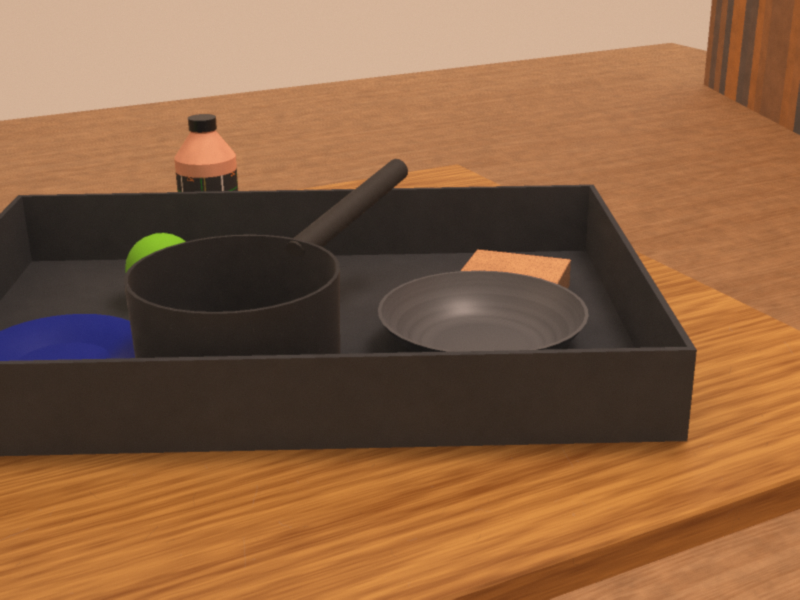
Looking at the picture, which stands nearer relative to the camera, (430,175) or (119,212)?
(119,212)

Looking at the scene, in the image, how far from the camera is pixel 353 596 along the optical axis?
2.147 ft

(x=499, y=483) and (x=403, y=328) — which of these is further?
(x=403, y=328)

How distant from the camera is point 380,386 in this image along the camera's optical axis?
79.2cm

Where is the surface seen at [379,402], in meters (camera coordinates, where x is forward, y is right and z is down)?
(0.797, -0.015, 0.074)

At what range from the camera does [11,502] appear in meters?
0.751

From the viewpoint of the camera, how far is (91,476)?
780 mm

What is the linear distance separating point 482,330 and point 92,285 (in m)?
0.402

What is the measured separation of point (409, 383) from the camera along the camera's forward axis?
2.596 ft

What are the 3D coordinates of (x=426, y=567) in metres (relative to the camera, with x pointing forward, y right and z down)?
(0.679, 0.016, 0.165)

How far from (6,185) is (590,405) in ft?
12.736

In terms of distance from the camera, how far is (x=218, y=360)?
2.561 ft

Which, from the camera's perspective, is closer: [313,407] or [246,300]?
[313,407]

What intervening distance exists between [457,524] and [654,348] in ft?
0.641

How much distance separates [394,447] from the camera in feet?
2.663

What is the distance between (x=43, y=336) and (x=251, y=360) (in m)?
0.281

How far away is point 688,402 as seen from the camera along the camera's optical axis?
0.802 meters
